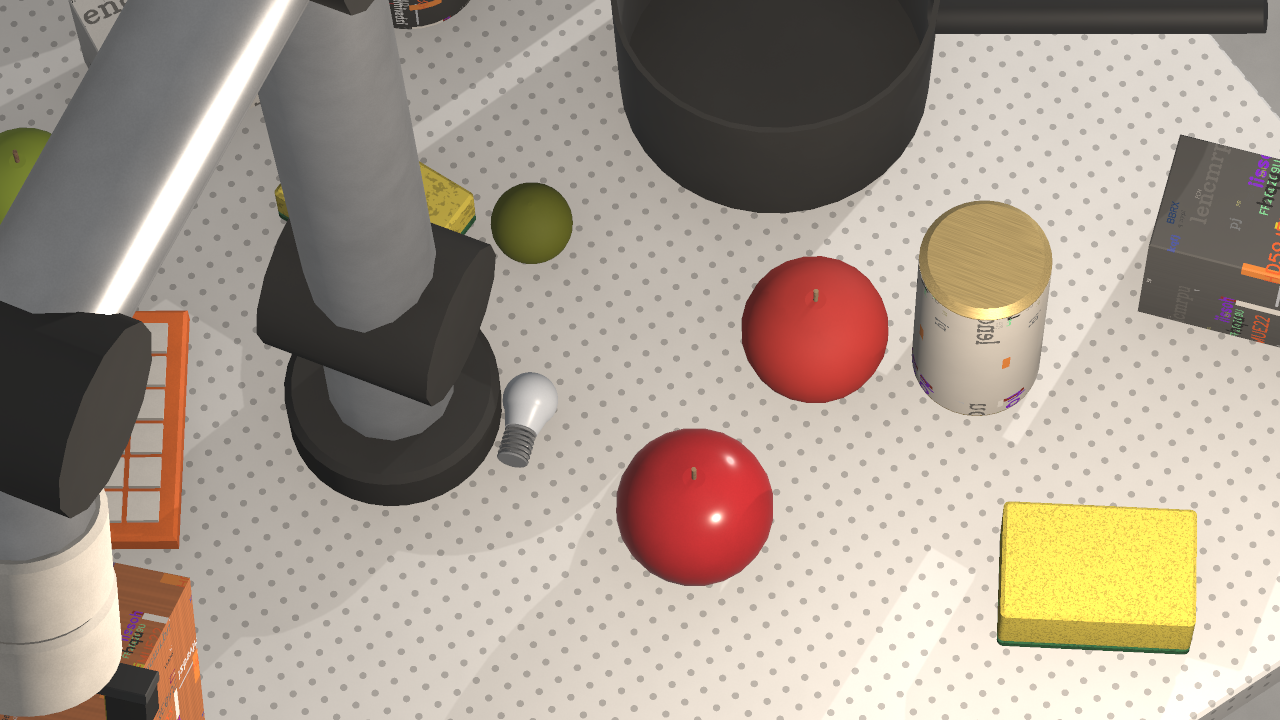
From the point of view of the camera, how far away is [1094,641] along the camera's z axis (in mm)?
2361

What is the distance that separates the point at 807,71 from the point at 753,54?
0.031 m

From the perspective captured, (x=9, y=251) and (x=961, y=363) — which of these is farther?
(x=961, y=363)

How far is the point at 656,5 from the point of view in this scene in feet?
8.308

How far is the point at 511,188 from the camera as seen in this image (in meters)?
2.453

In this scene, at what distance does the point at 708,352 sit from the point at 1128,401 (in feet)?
0.716

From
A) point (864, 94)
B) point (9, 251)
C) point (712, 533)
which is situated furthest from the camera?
point (864, 94)

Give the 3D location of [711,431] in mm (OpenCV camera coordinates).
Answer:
(36, 36, 2366)

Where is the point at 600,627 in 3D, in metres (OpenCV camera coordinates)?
(-0.020, 0.135, 2.384)

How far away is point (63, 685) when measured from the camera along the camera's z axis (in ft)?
6.464

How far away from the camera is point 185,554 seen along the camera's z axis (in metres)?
2.406

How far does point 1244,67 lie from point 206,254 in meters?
1.301

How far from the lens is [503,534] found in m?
2.407

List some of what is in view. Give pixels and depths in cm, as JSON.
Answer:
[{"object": "ball", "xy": [531, 223], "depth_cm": 243.7}, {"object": "bulb", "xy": [525, 416], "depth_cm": 240.9}]

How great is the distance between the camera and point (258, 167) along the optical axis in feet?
8.202

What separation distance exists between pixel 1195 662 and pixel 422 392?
1.364 feet

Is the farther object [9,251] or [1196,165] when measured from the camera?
[1196,165]

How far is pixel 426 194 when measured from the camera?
245.9 cm
